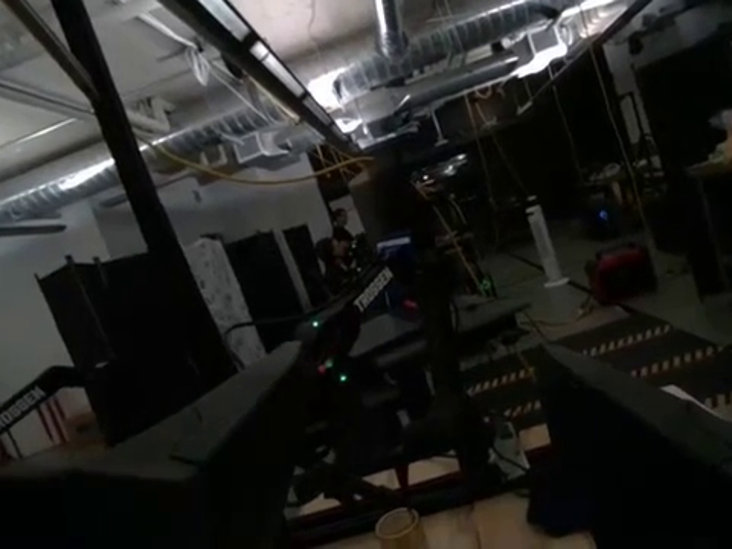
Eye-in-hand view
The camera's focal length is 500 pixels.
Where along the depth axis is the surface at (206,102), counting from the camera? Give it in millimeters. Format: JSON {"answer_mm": 4535}
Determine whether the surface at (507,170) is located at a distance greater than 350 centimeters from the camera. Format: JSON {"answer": true}
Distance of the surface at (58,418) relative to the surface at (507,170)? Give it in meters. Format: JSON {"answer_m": 5.061}
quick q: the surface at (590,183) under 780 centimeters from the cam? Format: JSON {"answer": true}
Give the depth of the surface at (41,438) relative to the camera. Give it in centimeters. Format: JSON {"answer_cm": 457.6}
